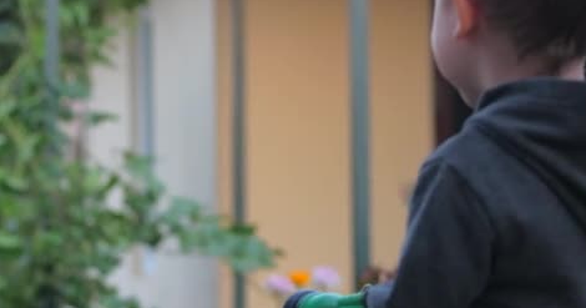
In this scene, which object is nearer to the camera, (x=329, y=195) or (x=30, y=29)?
(x=30, y=29)

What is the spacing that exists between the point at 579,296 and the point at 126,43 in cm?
664

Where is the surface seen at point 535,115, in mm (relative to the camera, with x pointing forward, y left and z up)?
(1151, -253, 40)

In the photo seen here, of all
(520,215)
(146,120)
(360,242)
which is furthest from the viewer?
(146,120)

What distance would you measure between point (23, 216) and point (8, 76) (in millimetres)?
702

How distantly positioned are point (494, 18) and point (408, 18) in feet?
15.1

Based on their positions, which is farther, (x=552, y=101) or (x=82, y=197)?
(x=82, y=197)

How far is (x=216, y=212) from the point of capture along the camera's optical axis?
5536mm

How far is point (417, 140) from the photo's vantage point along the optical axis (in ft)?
18.9

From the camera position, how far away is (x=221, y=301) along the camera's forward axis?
18.3 feet

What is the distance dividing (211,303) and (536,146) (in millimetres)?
4685

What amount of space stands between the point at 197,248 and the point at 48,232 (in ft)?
1.80

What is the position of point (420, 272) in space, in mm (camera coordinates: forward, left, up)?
(1073, -124, -115)

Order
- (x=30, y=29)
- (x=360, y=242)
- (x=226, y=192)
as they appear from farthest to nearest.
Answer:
(x=226, y=192) > (x=30, y=29) > (x=360, y=242)

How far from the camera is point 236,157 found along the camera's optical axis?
5.46 metres

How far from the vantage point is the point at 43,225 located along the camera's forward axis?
379cm

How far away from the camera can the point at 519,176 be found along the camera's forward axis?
1.13 meters

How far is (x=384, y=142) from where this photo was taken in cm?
572

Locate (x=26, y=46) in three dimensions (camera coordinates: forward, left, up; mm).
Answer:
(4240, 1020, 411)

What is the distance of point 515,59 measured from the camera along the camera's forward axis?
1191 millimetres

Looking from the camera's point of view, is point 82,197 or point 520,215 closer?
point 520,215

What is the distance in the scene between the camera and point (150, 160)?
414 centimetres

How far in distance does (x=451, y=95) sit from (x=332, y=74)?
64 centimetres
